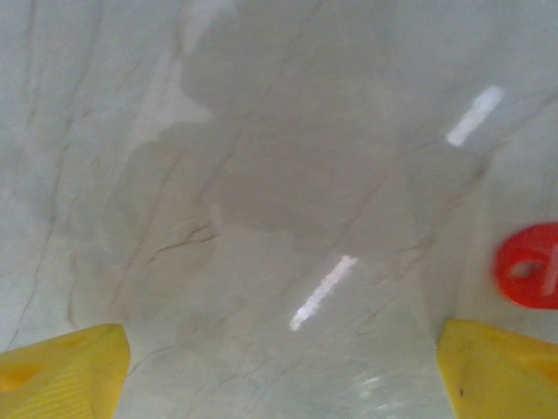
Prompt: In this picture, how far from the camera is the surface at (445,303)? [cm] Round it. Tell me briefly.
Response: The distance between the lens and the surface at (445,303) is 9cm.

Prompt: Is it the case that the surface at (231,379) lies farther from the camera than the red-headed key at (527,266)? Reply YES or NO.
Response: YES.

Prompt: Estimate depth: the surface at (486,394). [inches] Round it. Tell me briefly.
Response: The z-distance from the camera to the surface at (486,394) is 3in.

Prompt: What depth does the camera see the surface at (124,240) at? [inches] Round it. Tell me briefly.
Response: In this image, the depth of the surface at (124,240) is roughly 3in.

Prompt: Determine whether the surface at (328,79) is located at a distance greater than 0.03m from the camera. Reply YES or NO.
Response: YES.

